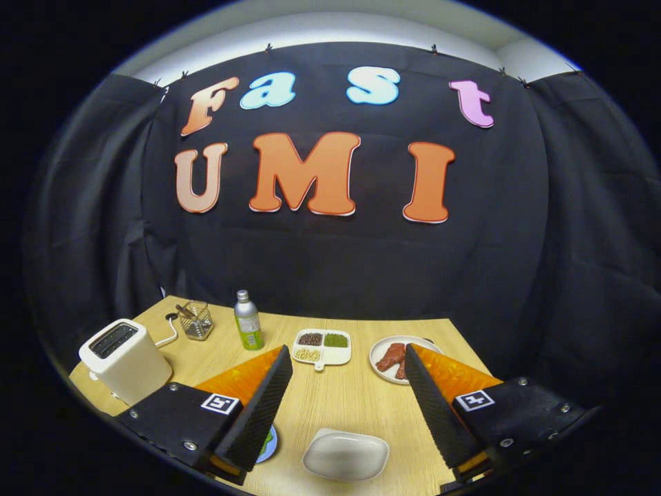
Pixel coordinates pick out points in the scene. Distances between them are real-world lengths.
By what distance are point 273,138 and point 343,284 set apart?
0.627 metres

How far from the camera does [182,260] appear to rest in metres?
0.868

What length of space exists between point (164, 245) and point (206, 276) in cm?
31.6

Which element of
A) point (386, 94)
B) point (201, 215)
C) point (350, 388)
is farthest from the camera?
point (201, 215)

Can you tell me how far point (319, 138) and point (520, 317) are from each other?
112.3 centimetres

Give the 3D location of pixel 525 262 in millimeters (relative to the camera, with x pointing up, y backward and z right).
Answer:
(-53, -626, 742)

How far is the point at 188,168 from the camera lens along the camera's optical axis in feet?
2.433

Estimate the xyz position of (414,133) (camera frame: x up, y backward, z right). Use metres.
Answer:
(0.430, -0.604, 0.262)

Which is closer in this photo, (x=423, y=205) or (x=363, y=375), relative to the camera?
(x=363, y=375)

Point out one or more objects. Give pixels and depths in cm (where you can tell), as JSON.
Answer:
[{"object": "green label", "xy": [247, 324], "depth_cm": 51.0}, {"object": "light wooden bench", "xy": [343, 399], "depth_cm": 38.4}, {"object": "shallow white oblong dish", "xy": [345, 454]}, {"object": "white two-slot toaster", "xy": [125, 360]}, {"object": "round white plate", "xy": [388, 375], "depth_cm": 44.8}]

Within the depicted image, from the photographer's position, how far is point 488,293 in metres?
0.691

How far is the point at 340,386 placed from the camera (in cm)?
42.5

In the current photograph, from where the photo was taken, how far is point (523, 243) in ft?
2.021

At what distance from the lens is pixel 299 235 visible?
2.441ft

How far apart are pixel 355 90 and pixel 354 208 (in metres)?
0.489

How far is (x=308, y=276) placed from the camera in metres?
0.776

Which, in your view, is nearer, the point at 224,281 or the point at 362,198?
the point at 362,198

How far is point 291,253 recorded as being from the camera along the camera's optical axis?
30.05 inches
